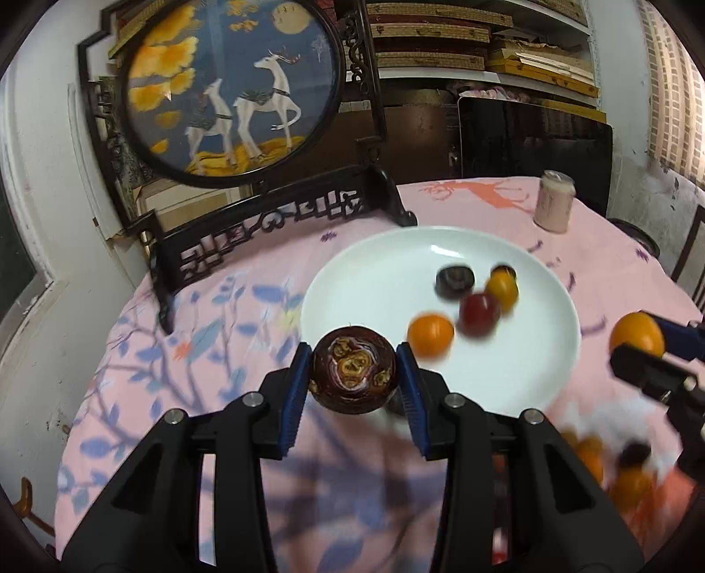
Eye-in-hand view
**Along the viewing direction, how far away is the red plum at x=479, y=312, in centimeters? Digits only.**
20.4

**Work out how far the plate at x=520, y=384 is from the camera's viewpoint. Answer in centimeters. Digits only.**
17.4

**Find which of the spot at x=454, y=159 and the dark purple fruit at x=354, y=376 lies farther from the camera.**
spot at x=454, y=159

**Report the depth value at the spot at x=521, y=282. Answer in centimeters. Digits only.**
25.3

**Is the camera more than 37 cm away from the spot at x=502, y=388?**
no

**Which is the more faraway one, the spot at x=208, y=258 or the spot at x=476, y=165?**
spot at x=476, y=165

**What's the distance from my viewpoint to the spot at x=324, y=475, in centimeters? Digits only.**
15.0

